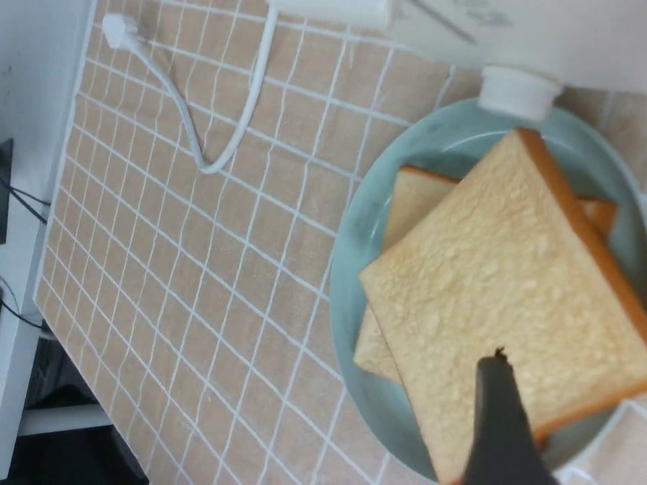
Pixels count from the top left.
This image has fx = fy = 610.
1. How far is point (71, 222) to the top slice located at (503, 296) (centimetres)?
approximately 66.3 centimetres
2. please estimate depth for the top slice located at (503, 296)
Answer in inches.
approximately 9.9 inches
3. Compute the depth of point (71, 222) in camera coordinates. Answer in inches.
approximately 31.0 inches
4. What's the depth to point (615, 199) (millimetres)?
approximately 249 millimetres
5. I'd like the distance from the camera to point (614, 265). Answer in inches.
approximately 8.9 inches
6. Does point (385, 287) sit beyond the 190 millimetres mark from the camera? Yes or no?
yes
